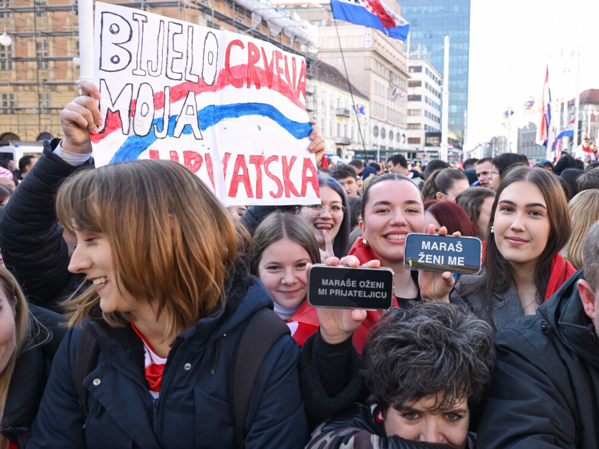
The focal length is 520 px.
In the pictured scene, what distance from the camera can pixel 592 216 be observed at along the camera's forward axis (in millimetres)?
3702

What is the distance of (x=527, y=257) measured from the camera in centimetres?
261

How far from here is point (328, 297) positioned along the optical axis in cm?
167

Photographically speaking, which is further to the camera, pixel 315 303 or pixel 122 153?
pixel 122 153

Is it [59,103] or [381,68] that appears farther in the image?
[381,68]

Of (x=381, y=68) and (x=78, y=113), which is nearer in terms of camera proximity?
(x=78, y=113)

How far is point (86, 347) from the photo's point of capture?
177 centimetres

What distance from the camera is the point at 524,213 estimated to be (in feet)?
8.79

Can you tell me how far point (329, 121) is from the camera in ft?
164

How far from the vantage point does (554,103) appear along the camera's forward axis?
1535 inches

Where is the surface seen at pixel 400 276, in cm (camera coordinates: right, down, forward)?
(53, 27, 272)

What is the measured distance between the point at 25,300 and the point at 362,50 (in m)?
64.8

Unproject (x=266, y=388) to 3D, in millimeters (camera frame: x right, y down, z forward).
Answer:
(-107, 527, 1681)

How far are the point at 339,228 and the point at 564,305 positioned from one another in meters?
2.32

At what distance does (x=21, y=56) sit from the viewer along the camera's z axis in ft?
90.5

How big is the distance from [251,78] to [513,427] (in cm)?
229

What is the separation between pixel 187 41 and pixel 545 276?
223 centimetres

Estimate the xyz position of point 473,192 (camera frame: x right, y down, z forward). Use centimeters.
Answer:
(154, -28, 461)

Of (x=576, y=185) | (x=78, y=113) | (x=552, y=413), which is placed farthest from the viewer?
(x=576, y=185)

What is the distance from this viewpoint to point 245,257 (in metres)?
2.74

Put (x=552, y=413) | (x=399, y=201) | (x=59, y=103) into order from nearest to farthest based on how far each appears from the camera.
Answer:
1. (x=552, y=413)
2. (x=399, y=201)
3. (x=59, y=103)

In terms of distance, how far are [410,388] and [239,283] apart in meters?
0.67

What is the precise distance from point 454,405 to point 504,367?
22cm
